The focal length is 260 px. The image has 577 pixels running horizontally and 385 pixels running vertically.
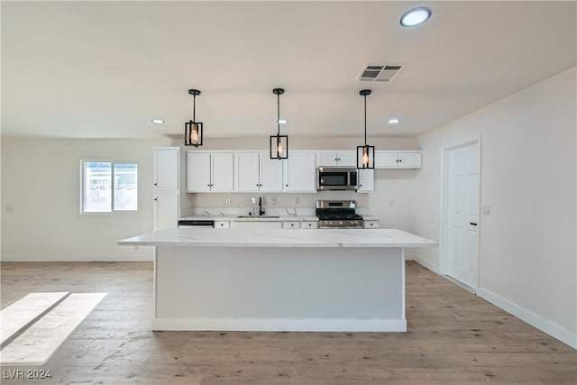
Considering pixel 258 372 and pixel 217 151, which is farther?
pixel 217 151

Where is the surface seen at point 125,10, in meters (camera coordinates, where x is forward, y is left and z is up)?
(1.56, 0.96, 1.07)

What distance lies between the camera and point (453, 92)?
9.21 feet

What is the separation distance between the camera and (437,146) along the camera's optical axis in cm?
438

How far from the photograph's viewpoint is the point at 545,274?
249cm

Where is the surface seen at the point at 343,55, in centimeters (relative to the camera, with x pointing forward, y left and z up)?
(203, -42, 105)

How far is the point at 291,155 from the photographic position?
4.85 metres

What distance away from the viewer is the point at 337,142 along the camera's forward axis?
202 inches

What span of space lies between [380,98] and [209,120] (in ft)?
7.76

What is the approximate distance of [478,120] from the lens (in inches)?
134

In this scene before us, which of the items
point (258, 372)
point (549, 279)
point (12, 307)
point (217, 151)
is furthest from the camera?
point (217, 151)

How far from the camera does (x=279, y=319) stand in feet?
8.42

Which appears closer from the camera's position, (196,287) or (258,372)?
(258,372)

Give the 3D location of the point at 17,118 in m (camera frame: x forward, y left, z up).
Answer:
(3.78, 3.88, 1.06)

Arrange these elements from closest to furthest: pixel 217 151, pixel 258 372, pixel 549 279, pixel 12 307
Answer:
pixel 258 372 < pixel 549 279 < pixel 12 307 < pixel 217 151

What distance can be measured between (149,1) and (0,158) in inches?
236

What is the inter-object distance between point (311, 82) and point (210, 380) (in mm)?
2598

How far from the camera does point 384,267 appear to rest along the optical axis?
2.58 metres

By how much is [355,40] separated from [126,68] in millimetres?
1891

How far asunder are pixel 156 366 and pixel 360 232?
215cm

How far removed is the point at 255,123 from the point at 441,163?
9.91ft

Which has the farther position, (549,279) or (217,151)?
(217,151)

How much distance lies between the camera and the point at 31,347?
7.46 ft
